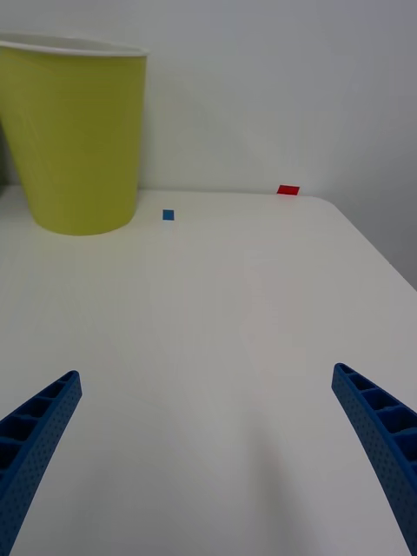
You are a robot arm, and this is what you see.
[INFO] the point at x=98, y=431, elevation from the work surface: 0 millimeters
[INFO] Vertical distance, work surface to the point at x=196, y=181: 19 millimeters
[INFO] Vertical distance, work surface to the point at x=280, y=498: 0 millimeters
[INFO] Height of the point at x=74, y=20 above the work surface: 250 millimeters
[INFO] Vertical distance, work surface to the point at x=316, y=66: 229 millimeters
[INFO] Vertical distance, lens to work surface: 261 millimeters
